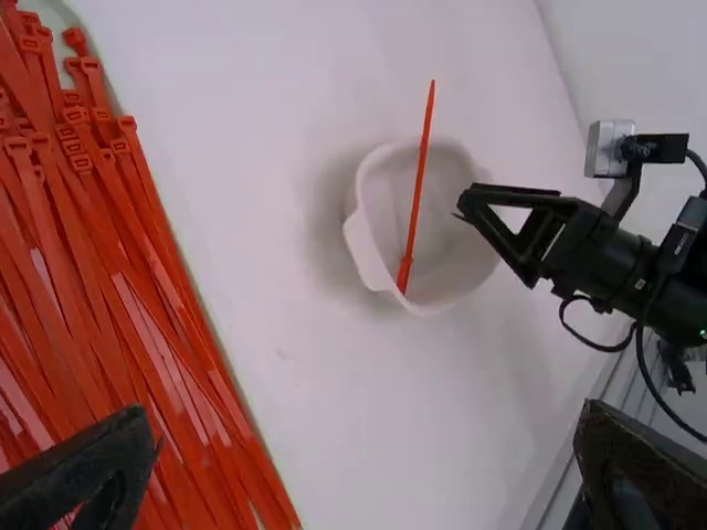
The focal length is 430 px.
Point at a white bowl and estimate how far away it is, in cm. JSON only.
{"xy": [453, 258], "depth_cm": 44.9}
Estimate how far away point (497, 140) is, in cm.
59.5
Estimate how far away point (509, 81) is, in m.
0.668
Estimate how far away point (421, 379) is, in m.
0.389
